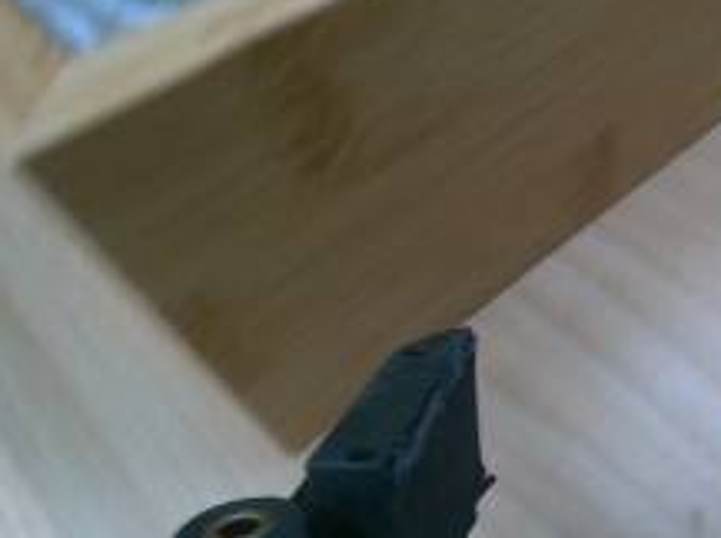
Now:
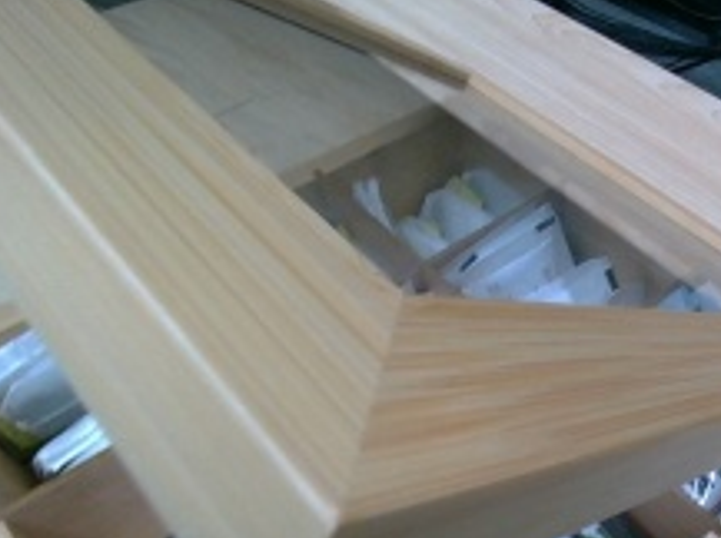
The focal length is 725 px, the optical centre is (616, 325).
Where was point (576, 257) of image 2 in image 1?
out of view
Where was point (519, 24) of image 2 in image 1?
out of view
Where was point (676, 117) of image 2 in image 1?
out of view
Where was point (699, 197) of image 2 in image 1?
out of view
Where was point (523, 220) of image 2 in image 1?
out of view
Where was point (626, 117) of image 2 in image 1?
out of view
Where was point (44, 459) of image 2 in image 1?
out of view
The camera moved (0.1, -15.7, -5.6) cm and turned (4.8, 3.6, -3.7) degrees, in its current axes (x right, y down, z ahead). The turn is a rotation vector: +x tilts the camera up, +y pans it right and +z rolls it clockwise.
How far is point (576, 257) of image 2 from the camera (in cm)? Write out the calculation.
Same point in image 1: out of view, so can't triangulate
Estimated depth ≈ 30.8 cm
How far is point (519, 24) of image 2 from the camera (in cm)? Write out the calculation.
Same point in image 1: out of view, so can't triangulate
Estimated depth ≈ 51.6 cm
